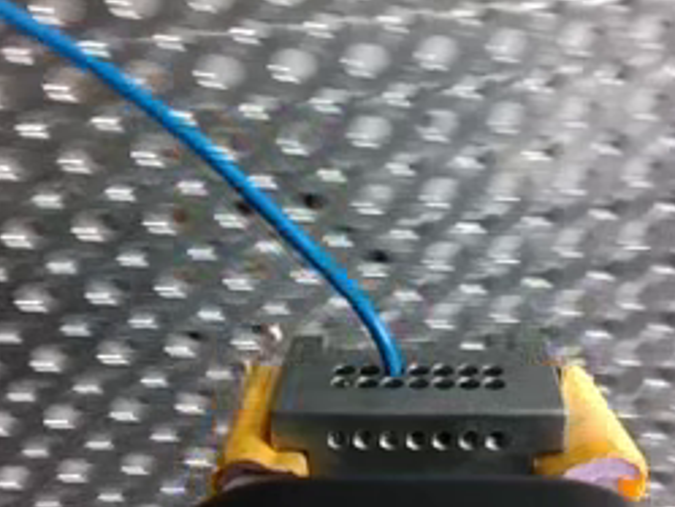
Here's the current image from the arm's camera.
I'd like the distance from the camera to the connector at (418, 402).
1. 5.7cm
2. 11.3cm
2

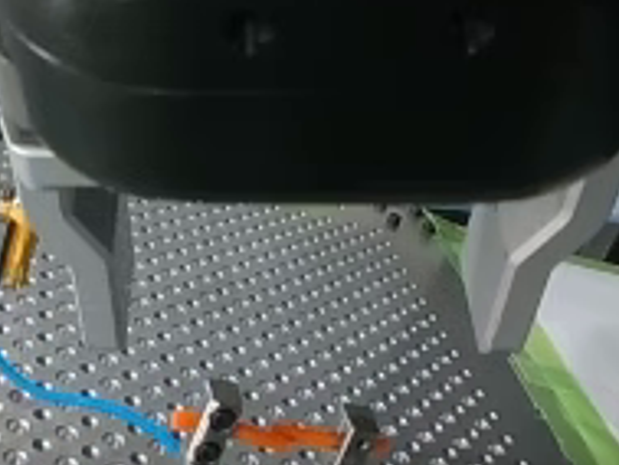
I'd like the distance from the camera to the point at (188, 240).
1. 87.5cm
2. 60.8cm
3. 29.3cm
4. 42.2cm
2

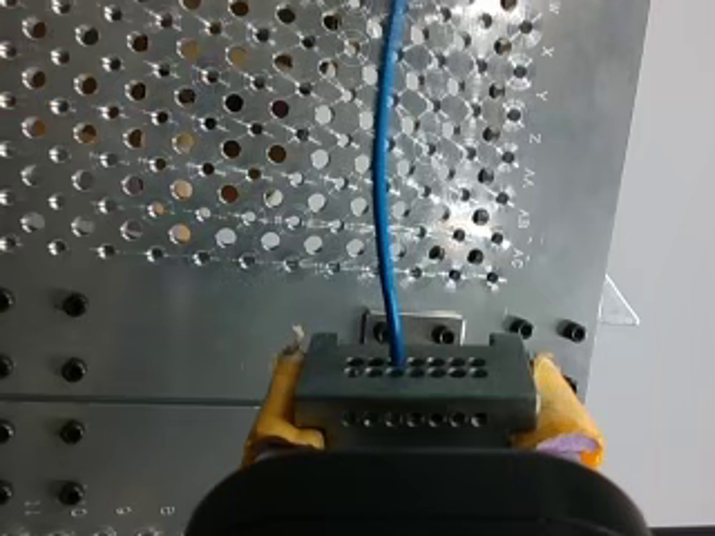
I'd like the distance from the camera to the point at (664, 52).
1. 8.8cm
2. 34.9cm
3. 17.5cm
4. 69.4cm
2

